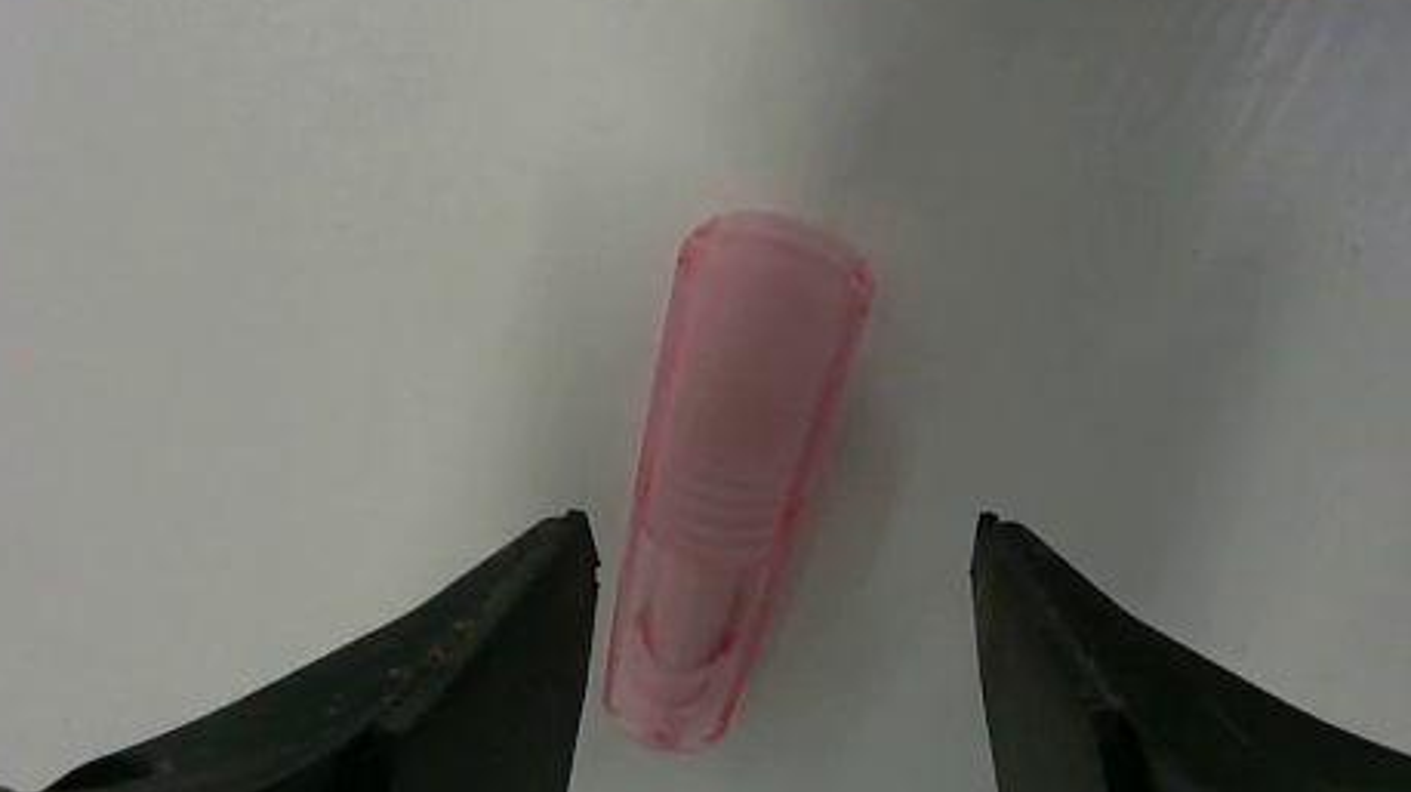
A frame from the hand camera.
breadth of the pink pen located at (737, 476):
0.027 m
